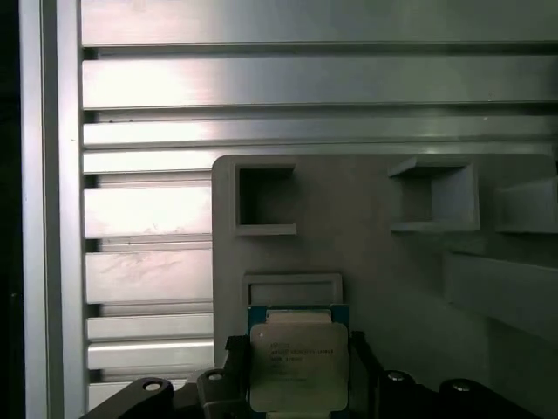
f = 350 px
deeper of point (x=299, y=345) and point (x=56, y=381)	point (x=56, y=381)
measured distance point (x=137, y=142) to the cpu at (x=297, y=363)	16 cm
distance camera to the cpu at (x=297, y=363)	15 cm
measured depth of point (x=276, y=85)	22 cm
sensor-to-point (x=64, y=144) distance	21 cm
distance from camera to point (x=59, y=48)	21 cm
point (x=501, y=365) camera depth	21 cm
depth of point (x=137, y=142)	22 cm
